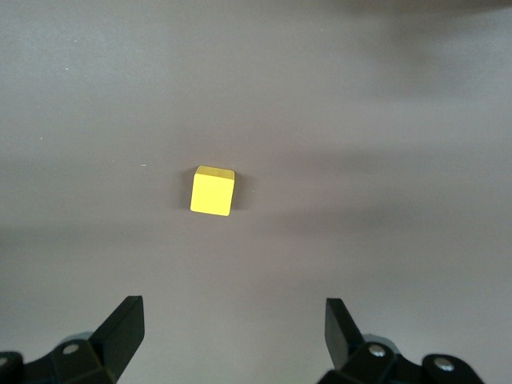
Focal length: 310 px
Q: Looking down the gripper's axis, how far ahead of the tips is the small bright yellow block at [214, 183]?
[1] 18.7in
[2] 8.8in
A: [2]
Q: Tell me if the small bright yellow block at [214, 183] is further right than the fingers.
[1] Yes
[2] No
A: [2]
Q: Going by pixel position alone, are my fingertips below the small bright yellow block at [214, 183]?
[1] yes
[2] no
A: [1]
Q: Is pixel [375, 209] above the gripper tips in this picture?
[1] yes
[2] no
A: [1]
